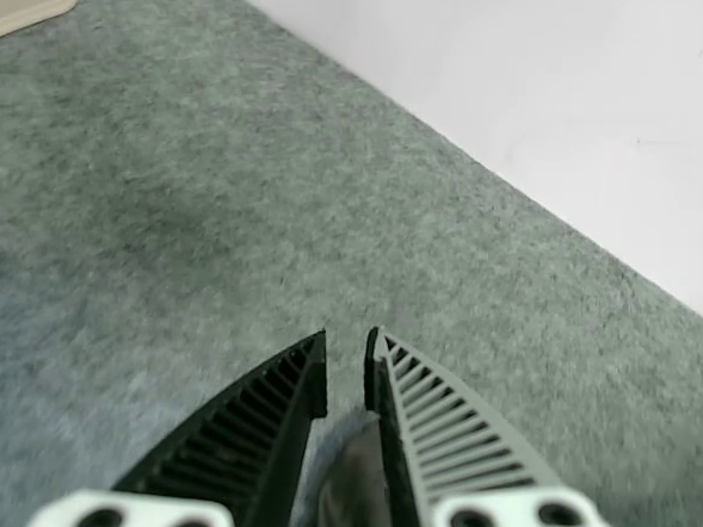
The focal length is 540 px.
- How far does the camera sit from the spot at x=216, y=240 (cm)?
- Roughly 26.0 cm.
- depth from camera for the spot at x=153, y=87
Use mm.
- Around 292 mm.
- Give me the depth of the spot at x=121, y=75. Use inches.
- Maybe 11.4 in.
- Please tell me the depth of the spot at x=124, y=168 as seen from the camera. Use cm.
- It's roughly 26.5 cm from the lens.
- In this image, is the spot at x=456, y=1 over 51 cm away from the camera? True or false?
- False
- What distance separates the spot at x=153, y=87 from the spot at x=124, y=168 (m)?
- About 0.056 m.
